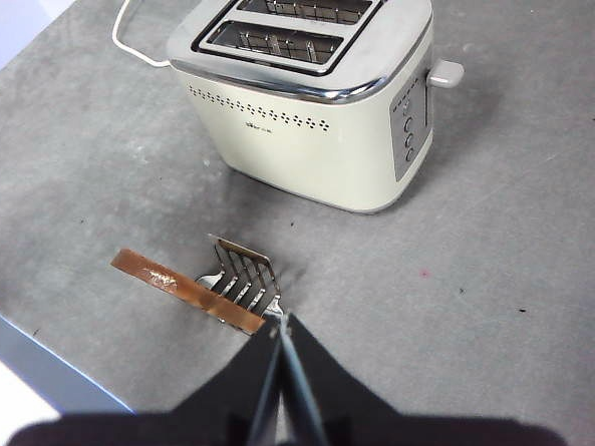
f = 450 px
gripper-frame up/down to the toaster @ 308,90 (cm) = 5.2 up
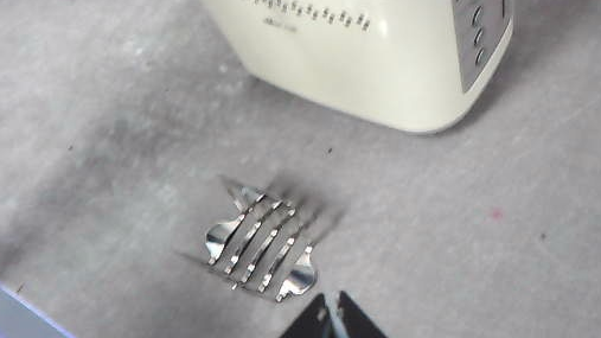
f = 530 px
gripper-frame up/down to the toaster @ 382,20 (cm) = 5.8 up
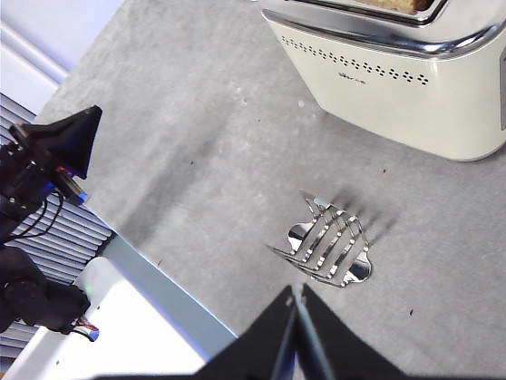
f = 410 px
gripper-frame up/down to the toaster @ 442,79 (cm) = 5.6 up
